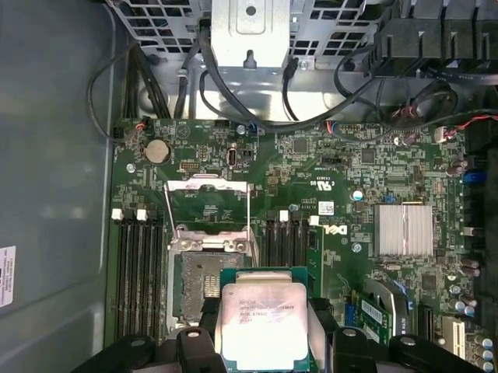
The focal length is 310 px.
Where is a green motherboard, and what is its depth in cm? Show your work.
Location: (322, 189)
Endpoints: (109, 233), (462, 220)
Size in the image = √((462 - 109)² + (233 - 220)²) = 353 px
Real size ≈ 30.0 cm
Distance = focal length · real size / size in the image = 310 · 30.0 / 353 = 26.3 cm
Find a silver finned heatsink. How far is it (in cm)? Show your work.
Location: (403, 227)
Endpoints: (376, 230), (432, 230)
Size in the image = 432 - 376 = 56 px
Real size ≈ 4.4 cm
Distance = focal length · real size / size in the image = 310 · 4.4 / 56 = 24.4 cm
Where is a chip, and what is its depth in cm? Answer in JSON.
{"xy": [367, 153], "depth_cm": 26.4}
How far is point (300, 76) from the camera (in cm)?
28.3
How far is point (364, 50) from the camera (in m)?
0.258
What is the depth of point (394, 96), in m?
0.268
